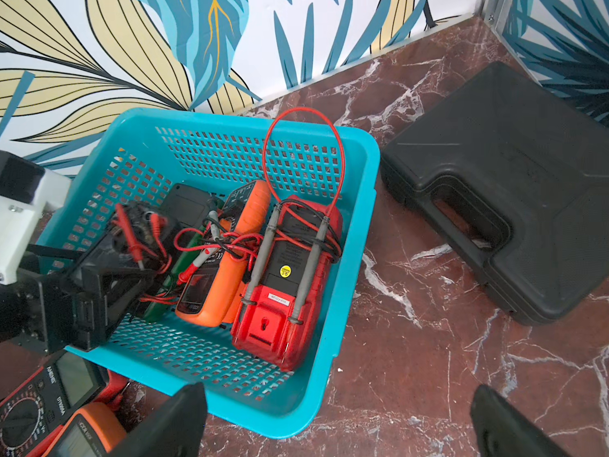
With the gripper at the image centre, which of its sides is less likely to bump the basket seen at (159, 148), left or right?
Right.

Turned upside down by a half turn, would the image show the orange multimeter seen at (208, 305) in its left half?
No.

